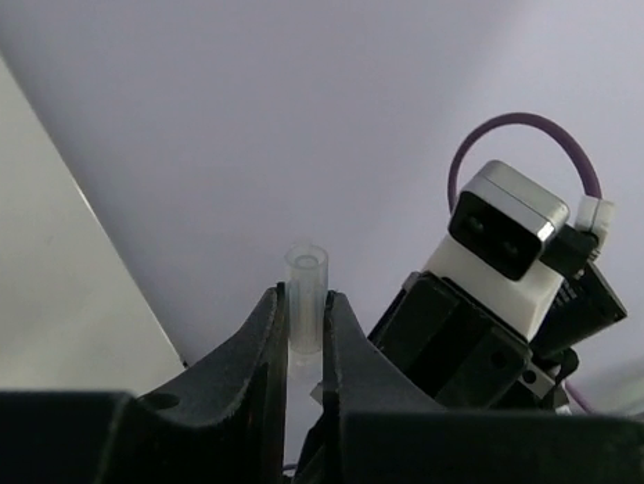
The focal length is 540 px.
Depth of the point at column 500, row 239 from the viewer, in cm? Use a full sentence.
The z-distance from the camera to the point at column 500, row 239 is 23.2 centimeters.
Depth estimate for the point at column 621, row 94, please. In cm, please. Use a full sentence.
The point at column 621, row 94 has a depth from the camera of 76.4 centimeters.
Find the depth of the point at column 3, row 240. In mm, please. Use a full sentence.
The point at column 3, row 240 sits 570 millimeters from the camera.
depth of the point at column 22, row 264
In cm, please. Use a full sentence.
From the viewpoint of this photo, the point at column 22, row 264 is 58.4 centimeters away.
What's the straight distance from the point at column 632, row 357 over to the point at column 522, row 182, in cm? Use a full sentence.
distance from the point at column 632, row 357 to the point at column 522, row 182 is roughly 79.6 centimeters
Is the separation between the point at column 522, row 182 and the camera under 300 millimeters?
yes
